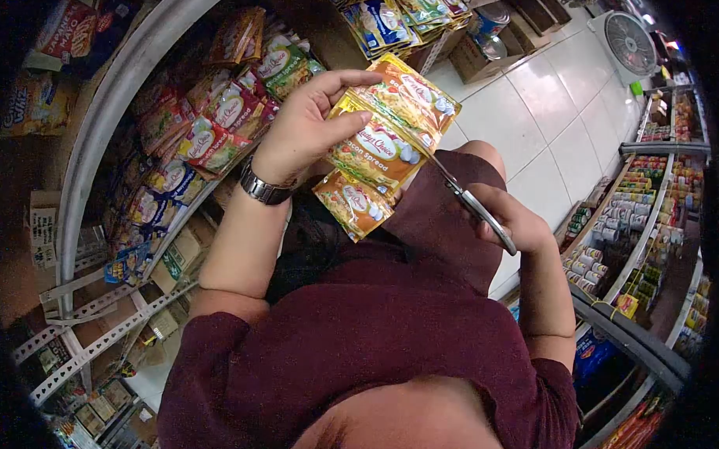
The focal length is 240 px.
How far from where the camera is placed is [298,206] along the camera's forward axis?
0.41 meters

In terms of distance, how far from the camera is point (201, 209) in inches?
20.91

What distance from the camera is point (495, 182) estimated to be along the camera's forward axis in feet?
1.31

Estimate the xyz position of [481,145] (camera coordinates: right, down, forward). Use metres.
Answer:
(0.246, -0.156, 0.417)

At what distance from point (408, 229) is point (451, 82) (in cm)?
78.9

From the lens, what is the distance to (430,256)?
13.57 inches

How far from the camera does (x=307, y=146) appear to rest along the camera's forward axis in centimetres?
19.1

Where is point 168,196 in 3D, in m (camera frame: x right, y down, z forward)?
(-0.398, -0.057, 0.381)

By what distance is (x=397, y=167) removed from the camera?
243 mm

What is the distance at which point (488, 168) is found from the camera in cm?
40.2

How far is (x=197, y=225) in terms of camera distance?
54.1 cm

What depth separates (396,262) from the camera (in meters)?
0.35

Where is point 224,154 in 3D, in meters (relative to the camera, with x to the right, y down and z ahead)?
(-0.242, -0.125, 0.369)
